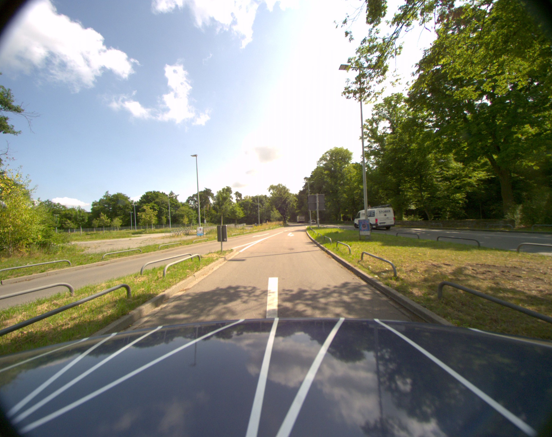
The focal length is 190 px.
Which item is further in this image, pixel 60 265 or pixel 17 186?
pixel 17 186

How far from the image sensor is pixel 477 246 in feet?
30.0

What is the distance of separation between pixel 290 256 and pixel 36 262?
43.3 feet

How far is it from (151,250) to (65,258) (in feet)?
13.7

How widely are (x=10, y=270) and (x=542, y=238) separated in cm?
2576

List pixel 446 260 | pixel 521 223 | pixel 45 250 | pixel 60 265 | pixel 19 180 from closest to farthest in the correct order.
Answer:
1. pixel 446 260
2. pixel 60 265
3. pixel 19 180
4. pixel 45 250
5. pixel 521 223

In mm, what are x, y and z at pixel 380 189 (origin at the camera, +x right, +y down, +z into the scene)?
(17965, -4893, 33338)

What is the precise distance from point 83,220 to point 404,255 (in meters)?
60.7

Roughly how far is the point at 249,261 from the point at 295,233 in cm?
1464

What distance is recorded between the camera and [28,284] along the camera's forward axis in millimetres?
6536

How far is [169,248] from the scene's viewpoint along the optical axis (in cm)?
1308

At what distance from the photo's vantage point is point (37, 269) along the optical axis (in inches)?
305

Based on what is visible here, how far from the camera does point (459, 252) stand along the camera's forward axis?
6.97 metres

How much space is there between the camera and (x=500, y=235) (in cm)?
1265

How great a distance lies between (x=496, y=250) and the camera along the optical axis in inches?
317

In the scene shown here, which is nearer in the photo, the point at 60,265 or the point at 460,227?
the point at 60,265

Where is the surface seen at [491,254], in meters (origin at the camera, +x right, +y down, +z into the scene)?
(7.54, 1.25, 6.72)

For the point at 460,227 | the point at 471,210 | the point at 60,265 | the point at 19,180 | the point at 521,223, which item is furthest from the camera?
the point at 471,210

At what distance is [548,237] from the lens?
11.2 m

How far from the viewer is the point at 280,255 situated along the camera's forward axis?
30.4 feet

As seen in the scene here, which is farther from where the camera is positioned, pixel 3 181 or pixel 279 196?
pixel 279 196

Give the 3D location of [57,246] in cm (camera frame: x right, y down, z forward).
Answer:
(-1358, 171, 1212)

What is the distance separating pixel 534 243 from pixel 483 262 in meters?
6.87
